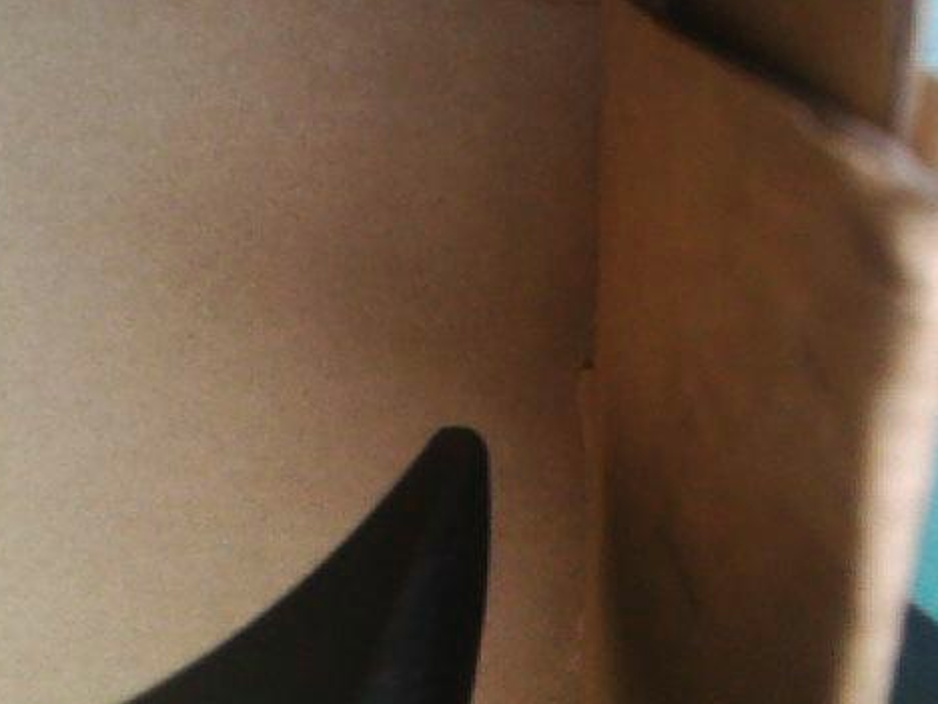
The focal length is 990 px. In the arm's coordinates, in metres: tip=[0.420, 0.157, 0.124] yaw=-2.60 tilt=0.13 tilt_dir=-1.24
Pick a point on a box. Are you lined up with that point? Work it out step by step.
Box: at (369, 127)
Going straight down, the gripper lands at: (585, 393)
Error right in the image ≈ -0.032 m
Error up in the image ≈ 0.042 m
Image right, in the arm's axes = (cos(yaw), sin(yaw)) = (cos(-2.60), sin(-2.60)) = (-0.857, -0.516)
Image up, in the arm's axes = (-sin(yaw), cos(yaw)) = (0.516, -0.857)
Move = error right × image right + error up × image up = -0.032 × (-0.857, -0.516) + 0.042 × (0.516, -0.857) = (0.049, -0.019) m
Goal = tip + move = (0.420, 0.157) + (0.049, -0.019) = (0.469, 0.138) m
Length of the move = √(0.049² + (-0.019)²) = 0.053 m
Lined up (within 0.02 m)? 0.053 ≥ 0.02, so no
